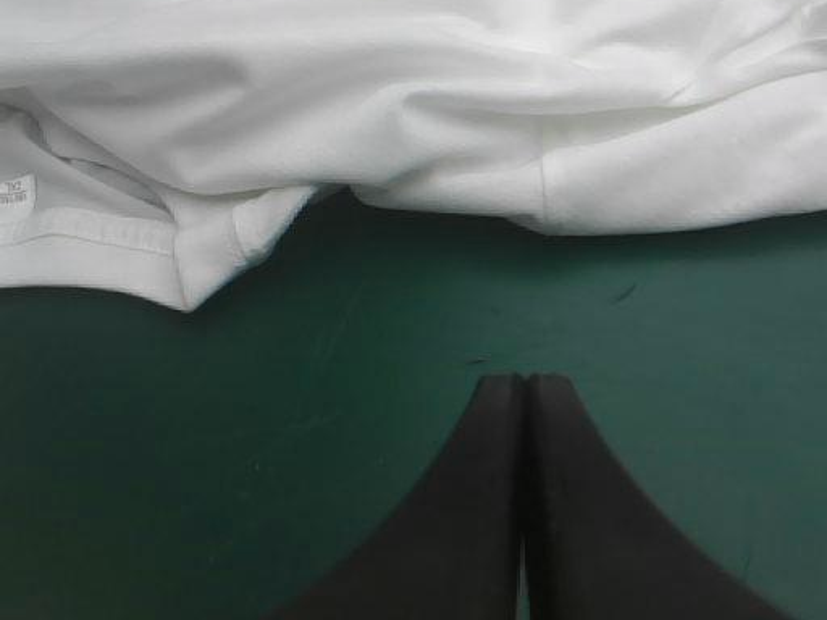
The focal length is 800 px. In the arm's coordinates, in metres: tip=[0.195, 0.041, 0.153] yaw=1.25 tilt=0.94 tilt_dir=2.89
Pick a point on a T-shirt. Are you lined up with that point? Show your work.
T-shirt: pixel (483, 52)
Spot straight below the gripper: (550, 543)
Offset right in the picture: about -0.015 m
Offset up in the picture: about 0.122 m
Picture right, in the arm's axes = (cos(yaw), sin(yaw)) = (cos(1.25), sin(1.25)) = (0.315, 0.949)
Picture up, in the arm's axes = (-sin(yaw), cos(yaw)) = (-0.949, 0.315)
Move = offset right * picture right + offset up * picture up = -0.015 * (0.315, 0.949) + 0.122 * (-0.949, 0.315) = (-0.121, 0.024) m
Goal = tip + move = (0.195, 0.041) + (-0.121, 0.024) = (0.074, 0.065) m
Distance to move = sqrt((-0.121)^2 + 0.024^2) = 0.123 m
Lined up (within 0.02 m)? 0.123 >= 0.02, so no
